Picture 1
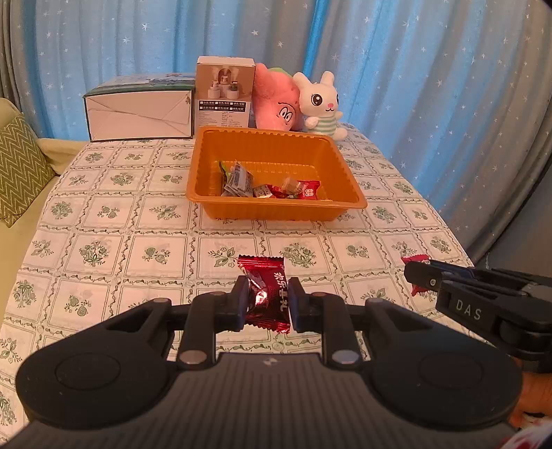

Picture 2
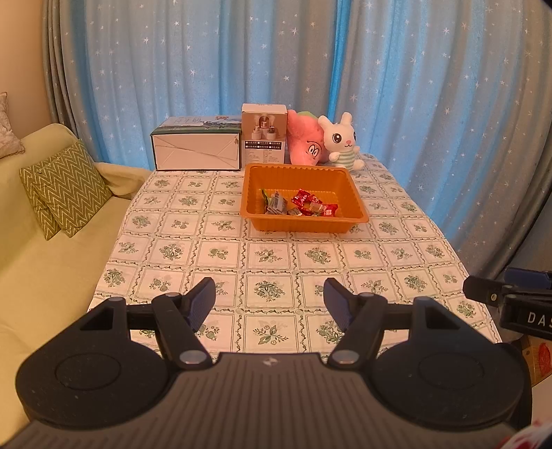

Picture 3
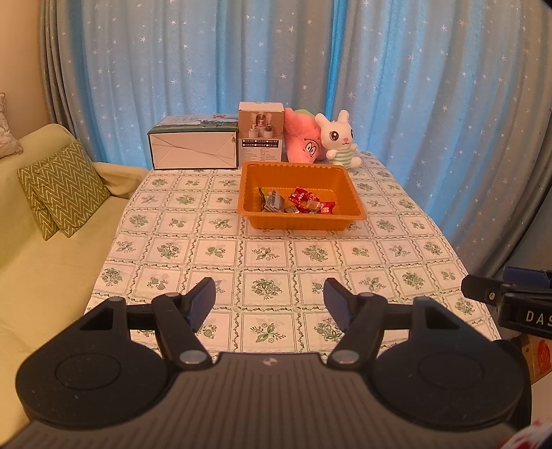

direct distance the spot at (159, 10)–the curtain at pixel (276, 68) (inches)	23
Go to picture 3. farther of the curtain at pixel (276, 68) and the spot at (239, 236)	curtain at pixel (276, 68)
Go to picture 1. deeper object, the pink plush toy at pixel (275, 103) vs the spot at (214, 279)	pink plush toy at pixel (275, 103)
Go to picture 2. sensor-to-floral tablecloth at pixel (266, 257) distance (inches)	21
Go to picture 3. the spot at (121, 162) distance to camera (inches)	50
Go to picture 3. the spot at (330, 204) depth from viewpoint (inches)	24
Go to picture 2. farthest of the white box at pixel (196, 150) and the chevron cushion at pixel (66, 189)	chevron cushion
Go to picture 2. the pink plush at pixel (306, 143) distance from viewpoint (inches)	30
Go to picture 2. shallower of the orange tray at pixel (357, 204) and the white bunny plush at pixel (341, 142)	orange tray
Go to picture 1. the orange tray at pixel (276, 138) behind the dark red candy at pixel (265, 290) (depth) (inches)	14
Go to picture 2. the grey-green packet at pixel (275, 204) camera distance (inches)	23
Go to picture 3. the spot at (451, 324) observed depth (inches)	3
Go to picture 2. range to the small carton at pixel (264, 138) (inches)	29
